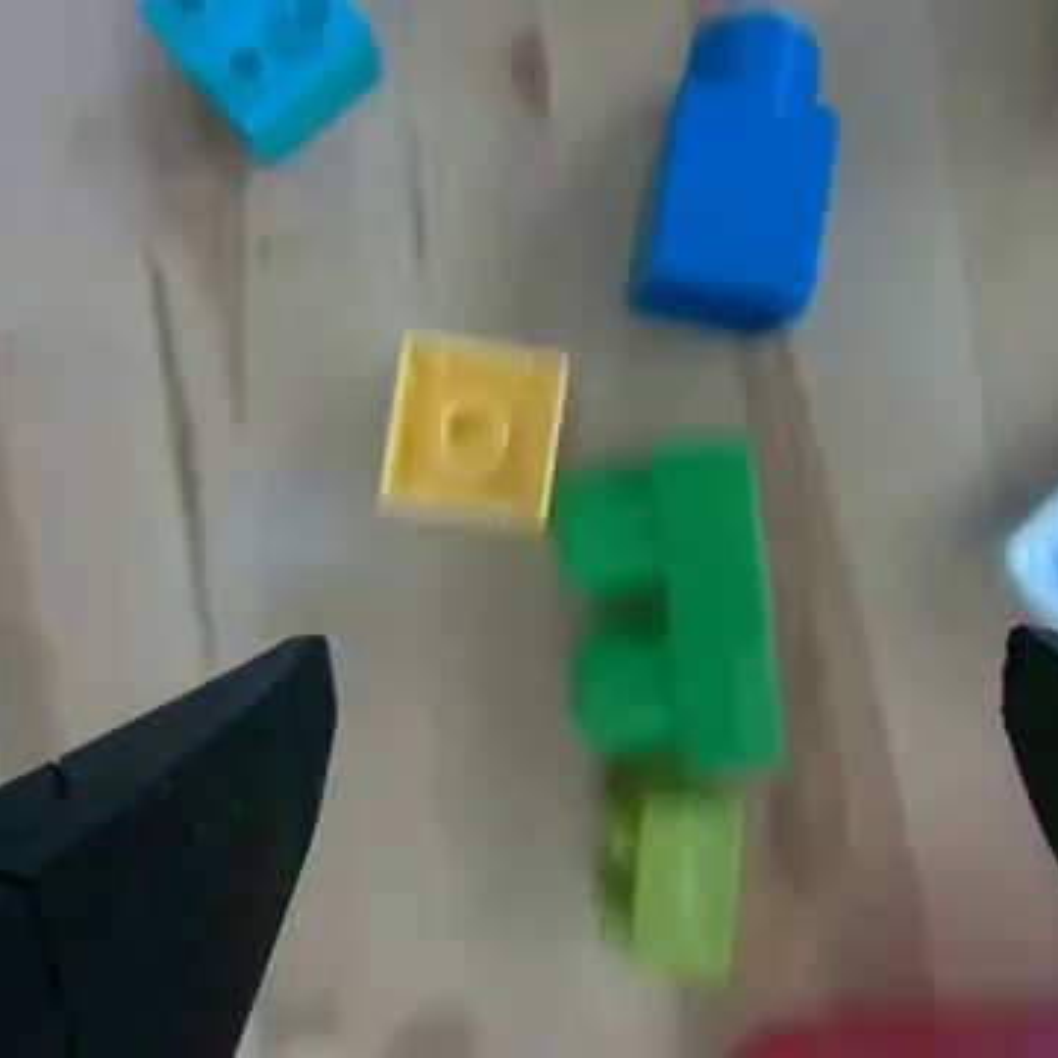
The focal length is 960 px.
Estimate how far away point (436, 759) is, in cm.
20.2
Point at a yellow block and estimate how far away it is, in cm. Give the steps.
Location: (471, 427)
Edge pixels: (462, 520), (488, 339)
Apparent size = sqrt((488 - 462)**2 + (520 - 339)**2) = 183 px
Real size ~ 3.4 cm
Depth = focal length * real size / apparent size = 960 * 3.4 / 183 = 17.8 cm
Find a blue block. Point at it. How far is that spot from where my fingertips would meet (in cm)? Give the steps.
Where the fingertips would meet: pixel (693, 684), depth ~ 10.9 cm
Blue block: pixel (730, 171), depth ~ 17.8 cm
Ahead = object depth - fingertip depth = 17.8 - 10.9 = 6.9 cm
Right of the fingertips ~ 1.4 cm
Down from the fingertips ~ -8.4 cm
Total distance = sqrt(ahead**2 + right**2 + down**2) = sqrt(6.9**2 + 1.4**2 + (-8.4)**2) = 11.0 cm
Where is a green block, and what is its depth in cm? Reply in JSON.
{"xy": [665, 636], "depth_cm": 18.3}
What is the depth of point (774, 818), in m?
0.210
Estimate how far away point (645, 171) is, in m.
0.209
